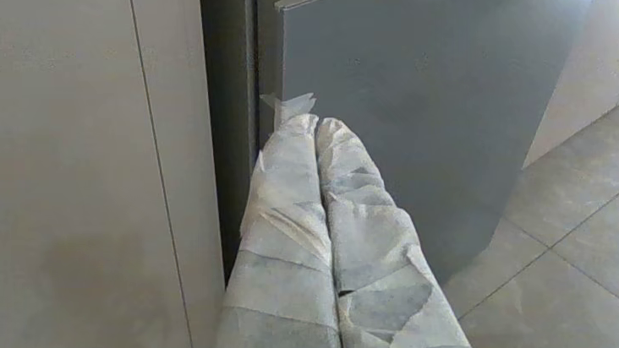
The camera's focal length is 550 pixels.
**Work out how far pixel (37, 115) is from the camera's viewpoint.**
~510 millimeters

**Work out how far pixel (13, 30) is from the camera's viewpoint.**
~451 millimeters

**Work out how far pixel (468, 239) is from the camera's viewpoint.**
~1370 millimeters

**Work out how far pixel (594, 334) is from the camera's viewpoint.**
~1386 millimeters

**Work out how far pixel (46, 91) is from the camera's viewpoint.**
~504 millimeters

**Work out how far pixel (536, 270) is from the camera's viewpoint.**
~1487 millimeters

